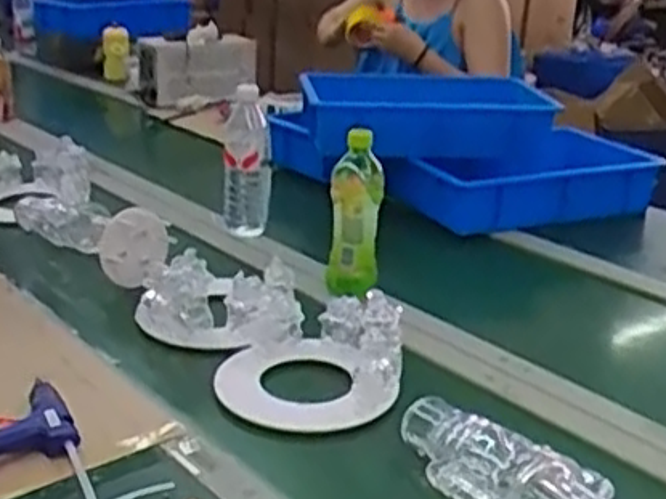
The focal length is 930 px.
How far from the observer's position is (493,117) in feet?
4.81

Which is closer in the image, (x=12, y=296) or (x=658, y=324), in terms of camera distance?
(x=12, y=296)

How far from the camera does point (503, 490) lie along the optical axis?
742 millimetres

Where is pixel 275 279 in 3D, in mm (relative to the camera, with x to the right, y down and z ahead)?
(-70, 37, 1121)

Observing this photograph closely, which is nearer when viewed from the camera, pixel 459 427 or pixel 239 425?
pixel 459 427

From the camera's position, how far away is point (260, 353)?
1046 mm

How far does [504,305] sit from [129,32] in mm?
1311

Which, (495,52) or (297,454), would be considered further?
(495,52)

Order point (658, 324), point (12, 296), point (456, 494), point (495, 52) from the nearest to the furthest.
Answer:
point (456, 494)
point (12, 296)
point (495, 52)
point (658, 324)

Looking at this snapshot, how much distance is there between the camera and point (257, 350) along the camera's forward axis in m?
1.05

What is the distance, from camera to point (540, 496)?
755 millimetres

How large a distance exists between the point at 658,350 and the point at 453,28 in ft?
3.88

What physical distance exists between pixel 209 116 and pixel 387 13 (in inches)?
21.89

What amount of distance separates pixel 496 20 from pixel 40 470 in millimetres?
1657

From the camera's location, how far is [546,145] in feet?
5.08

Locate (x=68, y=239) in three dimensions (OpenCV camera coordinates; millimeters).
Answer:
(-382, -14, 1329)

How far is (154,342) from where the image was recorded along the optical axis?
3.515 ft

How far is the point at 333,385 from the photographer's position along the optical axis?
971mm

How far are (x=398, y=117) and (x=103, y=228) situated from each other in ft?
1.62

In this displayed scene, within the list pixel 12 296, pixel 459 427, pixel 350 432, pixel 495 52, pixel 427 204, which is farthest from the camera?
pixel 495 52

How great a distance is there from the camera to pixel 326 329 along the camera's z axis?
3.417 feet

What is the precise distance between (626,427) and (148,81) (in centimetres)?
160.6

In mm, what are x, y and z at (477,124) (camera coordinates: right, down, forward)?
(227, -197, 1462)
